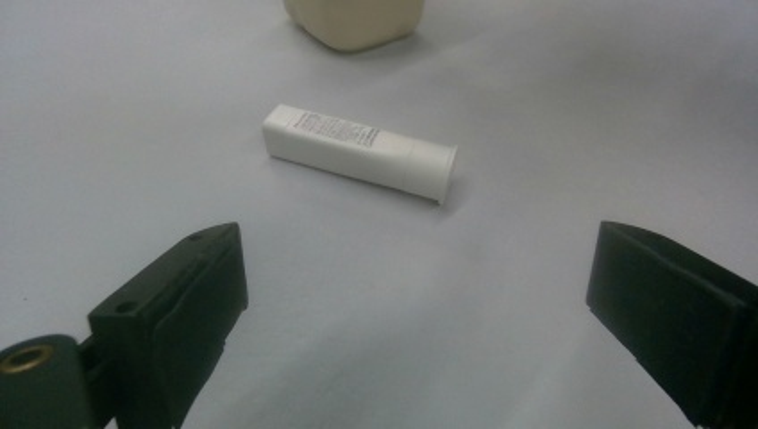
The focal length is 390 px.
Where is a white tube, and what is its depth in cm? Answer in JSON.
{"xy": [358, 151], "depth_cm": 17.0}
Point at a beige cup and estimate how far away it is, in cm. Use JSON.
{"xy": [353, 22], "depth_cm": 23.8}
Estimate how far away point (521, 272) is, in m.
0.16
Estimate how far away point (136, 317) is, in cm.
5.8
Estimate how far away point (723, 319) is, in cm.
6.1
